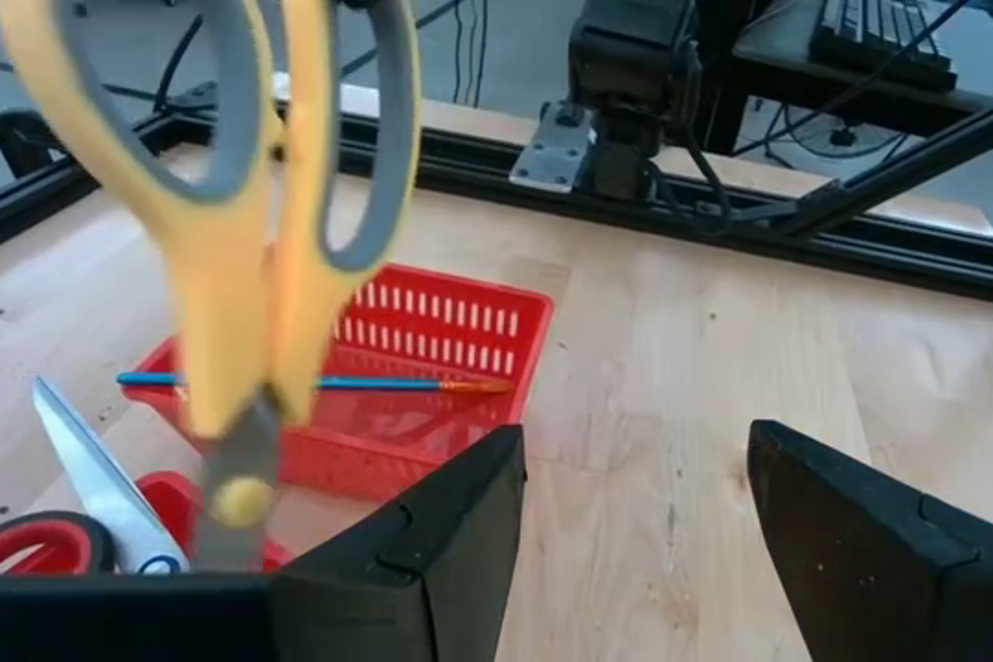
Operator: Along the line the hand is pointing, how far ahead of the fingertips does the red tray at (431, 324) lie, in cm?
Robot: Approximately 20.1 centimeters
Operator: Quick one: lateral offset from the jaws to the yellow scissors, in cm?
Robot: Left 7.6 centimeters
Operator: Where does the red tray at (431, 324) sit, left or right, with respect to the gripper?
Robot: Left
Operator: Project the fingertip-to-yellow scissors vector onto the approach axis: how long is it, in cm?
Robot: Approximately 2.1 centimeters
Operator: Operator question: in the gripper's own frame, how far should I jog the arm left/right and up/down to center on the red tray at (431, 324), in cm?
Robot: Left 8.8 centimeters, down 4.6 centimeters
